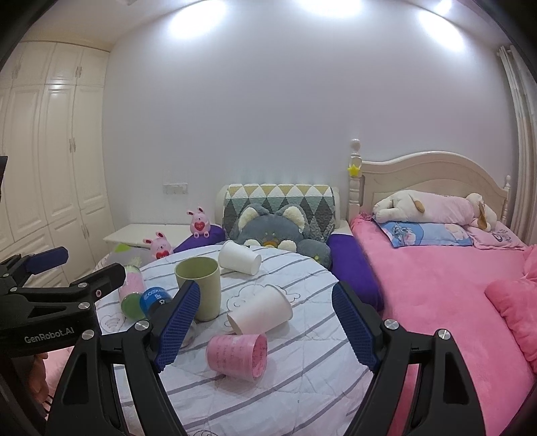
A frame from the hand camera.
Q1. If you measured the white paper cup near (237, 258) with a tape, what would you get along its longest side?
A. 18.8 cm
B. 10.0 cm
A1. B

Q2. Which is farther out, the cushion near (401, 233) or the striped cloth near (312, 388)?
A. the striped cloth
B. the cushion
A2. B

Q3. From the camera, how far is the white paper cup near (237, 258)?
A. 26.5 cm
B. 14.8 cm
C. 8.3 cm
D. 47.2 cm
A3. D

